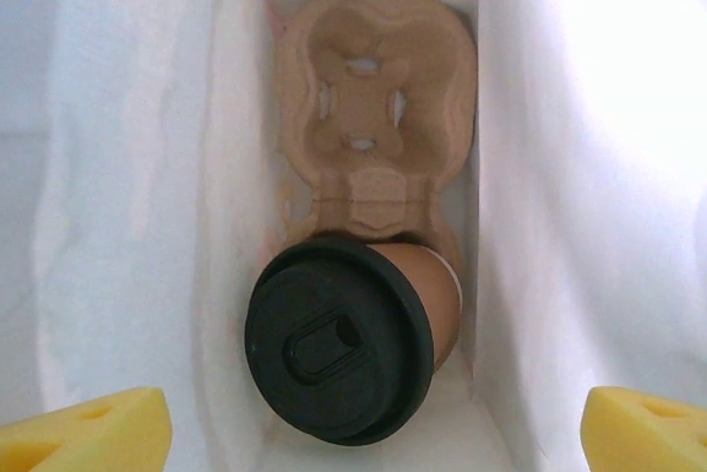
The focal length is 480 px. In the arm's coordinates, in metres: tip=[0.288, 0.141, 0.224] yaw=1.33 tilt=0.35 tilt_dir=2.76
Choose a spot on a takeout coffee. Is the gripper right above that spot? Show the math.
Takeout coffee: at (341, 343)
Going straight down, the gripper lands at: (360, 296)
Error right in the picture ~ -0.008 m
Error up in the picture ~ -0.019 m
Picture right, in the arm's axes = (cos(yaw), sin(yaw)) = (cos(1.33), sin(1.33)) = (0.238, 0.971)
Picture up, in the arm's axes = (-sin(yaw), cos(yaw)) = (-0.971, 0.238)
Move = error right * picture right + error up * picture up = -0.008 * (0.238, 0.971) + (-0.019) * (-0.971, 0.238) = (0.017, -0.012) m
New position = tip + move = (0.288, 0.141) + (0.017, -0.012) = (0.305, 0.129) m
Length of the move = sqrt(0.017**2 + (-0.012)**2) = 0.021 m
Lined up (within 0.02 m)? 0.021 >= 0.02, so no
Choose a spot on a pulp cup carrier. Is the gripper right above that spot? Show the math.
Pulp cup carrier: at (370, 118)
Going straight down, the gripper lands at: (360, 296)
Error right in the picture ~ 0.010 m
Error up in the picture ~ 0.079 m
Picture right, in the arm's axes = (cos(yaw), sin(yaw)) = (cos(1.33), sin(1.33)) = (0.238, 0.971)
Picture up, in the arm's axes = (-sin(yaw), cos(yaw)) = (-0.971, 0.238)
Move = error right * picture right + error up * picture up = 0.010 * (0.238, 0.971) + 0.079 * (-0.971, 0.238) = (-0.074, 0.029) m
New position = tip + move = (0.288, 0.141) + (-0.074, 0.029) = (0.214, 0.170) m
Length of the move = sqrt((-0.074)**2 + 0.029**2) = 0.079 m
Lined up (within 0.02 m)? 0.079 >= 0.02, so no
